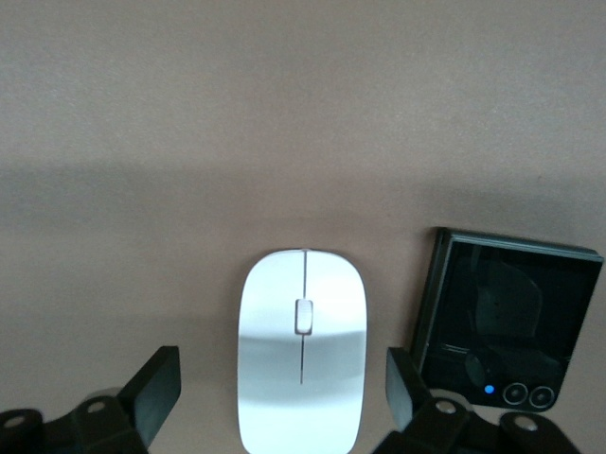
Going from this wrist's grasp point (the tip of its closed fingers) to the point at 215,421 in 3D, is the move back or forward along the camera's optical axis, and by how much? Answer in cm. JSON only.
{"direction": "forward", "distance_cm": 2.6}

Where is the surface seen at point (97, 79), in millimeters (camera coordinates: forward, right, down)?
(157, -90, -65)

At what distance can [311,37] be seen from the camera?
0.510 ft

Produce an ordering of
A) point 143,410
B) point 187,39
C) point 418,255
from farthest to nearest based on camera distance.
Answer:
point 418,255
point 187,39
point 143,410

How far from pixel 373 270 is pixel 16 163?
170 millimetres

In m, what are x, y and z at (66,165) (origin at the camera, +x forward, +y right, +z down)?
(0.164, -0.108, -0.030)

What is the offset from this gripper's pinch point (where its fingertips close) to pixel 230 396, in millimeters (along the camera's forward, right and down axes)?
(24, -29, 23)

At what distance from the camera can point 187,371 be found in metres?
0.185

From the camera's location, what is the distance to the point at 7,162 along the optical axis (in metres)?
0.163

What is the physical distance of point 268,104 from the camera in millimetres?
160

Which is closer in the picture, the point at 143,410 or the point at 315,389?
the point at 143,410

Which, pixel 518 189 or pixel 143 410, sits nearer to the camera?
pixel 143 410

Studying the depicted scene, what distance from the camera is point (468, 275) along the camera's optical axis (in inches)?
6.52

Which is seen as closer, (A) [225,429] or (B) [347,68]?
(B) [347,68]

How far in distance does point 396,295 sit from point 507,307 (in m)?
0.051

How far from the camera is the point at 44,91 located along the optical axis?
6.20 inches

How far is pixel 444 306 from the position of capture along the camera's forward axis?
0.552ft

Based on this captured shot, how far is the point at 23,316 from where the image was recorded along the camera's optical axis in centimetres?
17.7

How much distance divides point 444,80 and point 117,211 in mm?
158

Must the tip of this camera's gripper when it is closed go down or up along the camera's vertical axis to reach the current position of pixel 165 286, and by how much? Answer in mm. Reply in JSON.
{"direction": "up", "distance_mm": 36}

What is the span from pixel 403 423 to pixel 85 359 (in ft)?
0.508

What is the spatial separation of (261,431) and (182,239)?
0.097 meters

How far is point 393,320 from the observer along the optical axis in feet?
0.593

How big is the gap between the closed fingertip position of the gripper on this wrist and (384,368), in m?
0.055

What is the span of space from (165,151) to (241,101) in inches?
1.61

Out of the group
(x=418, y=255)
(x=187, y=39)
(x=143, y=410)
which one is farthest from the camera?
(x=418, y=255)

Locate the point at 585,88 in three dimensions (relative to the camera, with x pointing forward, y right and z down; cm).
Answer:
(16.2, 12.4, -6.3)
